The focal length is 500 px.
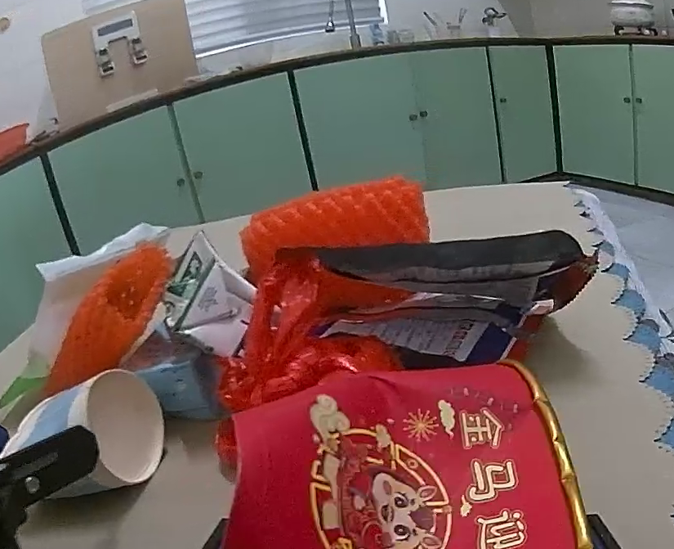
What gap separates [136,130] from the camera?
152.5 centimetres

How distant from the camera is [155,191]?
1604 mm

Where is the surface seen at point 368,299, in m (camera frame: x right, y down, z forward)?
(0.013, 0.010, 0.202)

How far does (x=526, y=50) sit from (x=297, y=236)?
2.387 meters

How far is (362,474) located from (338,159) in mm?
1847

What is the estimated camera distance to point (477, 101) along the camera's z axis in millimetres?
2109

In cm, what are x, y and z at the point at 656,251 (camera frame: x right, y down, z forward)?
(107.8, -13.0, 148.2)

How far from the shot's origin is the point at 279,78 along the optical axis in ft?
5.581

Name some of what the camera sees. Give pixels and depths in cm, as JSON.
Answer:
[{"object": "red paper cup", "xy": [409, 543], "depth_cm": 8.9}]

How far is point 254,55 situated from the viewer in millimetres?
1713

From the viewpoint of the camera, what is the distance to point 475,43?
203.6 centimetres

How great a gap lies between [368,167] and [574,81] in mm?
1186

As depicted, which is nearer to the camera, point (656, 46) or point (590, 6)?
point (656, 46)

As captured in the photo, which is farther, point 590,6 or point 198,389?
point 590,6

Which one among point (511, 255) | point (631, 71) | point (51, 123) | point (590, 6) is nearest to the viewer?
point (511, 255)

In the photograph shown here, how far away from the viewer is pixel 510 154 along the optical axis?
228.5cm

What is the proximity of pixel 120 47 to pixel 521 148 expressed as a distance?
183.3 cm

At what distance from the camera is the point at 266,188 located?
178.5 centimetres
